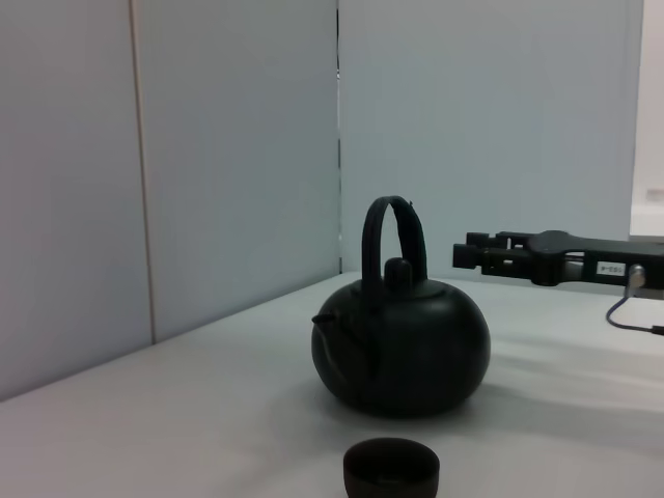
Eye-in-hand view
The teacup located at (391, 467) has a depth from the camera of 36.0 cm.
The teapot located at (402, 342) has a depth from the camera of 42.6 cm.
Point (584, 275) has a depth from the camera of 44.4 cm.
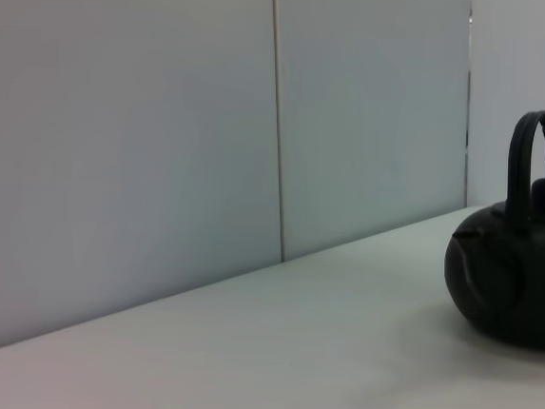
The teapot located at (520, 282) has a depth from the camera of 35.4 cm.
Point (321, 384) has a depth from the camera of 34.6 cm.
The pale panelled wall located at (170, 121) has a depth from the camera of 50.6 cm.
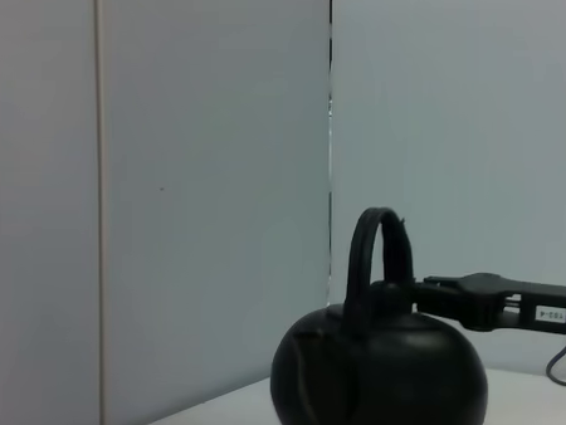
Point (507, 38) has a depth from the camera of 86.7 cm.
The teapot located at (379, 391) has a depth from the camera of 39.8 cm.
Point (160, 174) has a depth from the camera of 69.6 cm.
